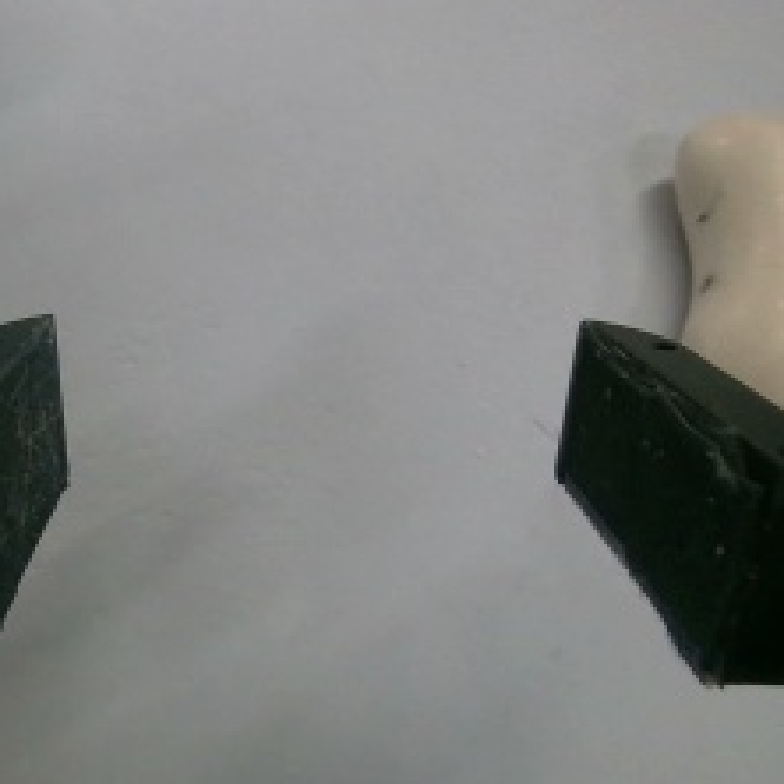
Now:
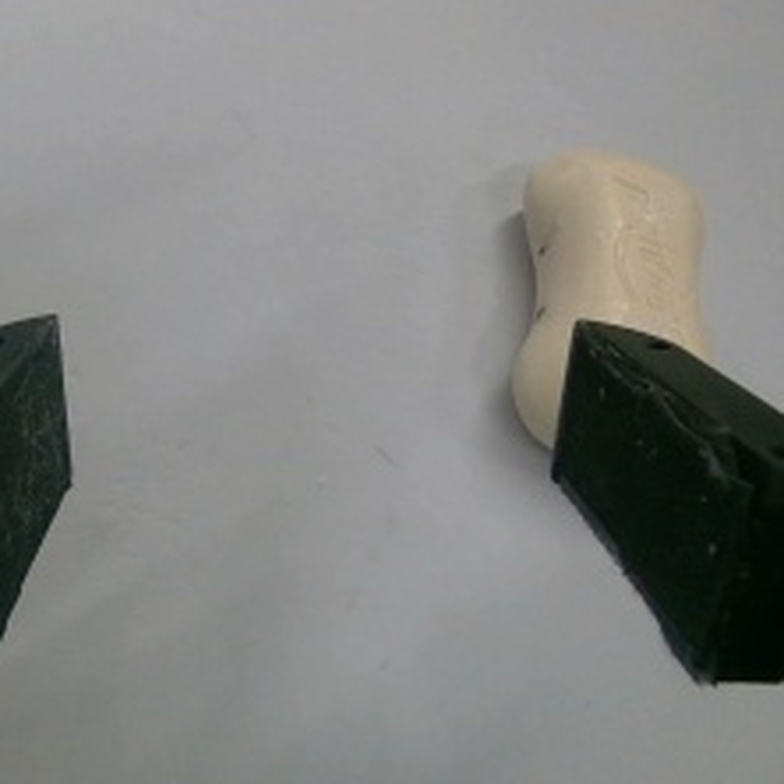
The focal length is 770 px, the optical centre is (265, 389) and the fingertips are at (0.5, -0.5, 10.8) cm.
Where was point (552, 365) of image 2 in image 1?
[732, 336]
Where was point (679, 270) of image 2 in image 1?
out of view
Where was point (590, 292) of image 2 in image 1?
[766, 260]
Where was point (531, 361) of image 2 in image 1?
[705, 332]
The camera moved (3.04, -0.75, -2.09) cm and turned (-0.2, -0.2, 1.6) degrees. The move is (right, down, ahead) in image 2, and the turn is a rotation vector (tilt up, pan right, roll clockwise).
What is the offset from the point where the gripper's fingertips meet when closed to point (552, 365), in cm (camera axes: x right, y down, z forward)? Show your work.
In image 1: (732, 336)
Lens distortion: small
Without the rotation = (732, 336) rotated by (0.2, 0.2, -1.6) degrees = (734, 320)
Shift in x = 734 - 552 = 182 px
Pixels from centre = 734 - 265 = 469 px
Depth = (focal length * move right - pixels from centre * move ahead) / shift = (770 * 3.04 - 469 * (-2.09)) / 182 = (2340.8 - (-980.21)) / 182 = 3321.01 / 182 = 18.2 cm
Right of the camera = (x - centre x) * depth / focal length = (552 - 265) * 18.2 / 770 = 6.8 cm
Down from the camera = (y - centre y) * depth / focal length = (365 - 389) * 18.2 / 770 = -0.6 cm
Offset = (right, down, depth) - fingertips = (6.8, -0.6, 18.2) - (0.5, -0.5, 10.8) = (6.3, -0.1, 7.4) cm
Is that point where the fingertips would close? no
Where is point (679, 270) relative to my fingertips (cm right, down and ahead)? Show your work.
In image 1: out of view, so can't triangulate
Depth by eye ~ 18.8 cm
Right of the camera = (x - centre x) * depth / focal length = (679 - 265) * 18.8 / 770 = 10.1 cm
Down from the camera = (y - centre y) * depth / focal length = (270 - 389) * 18.8 / 770 = -2.9 cm
Offset = (right, down, depth) - fingertips = (10.1, -2.9, 18.8) - (0.5, -0.5, 10.8) = (9.6, -2.4, 8.0) cm
Is that point where the fingertips would close? no
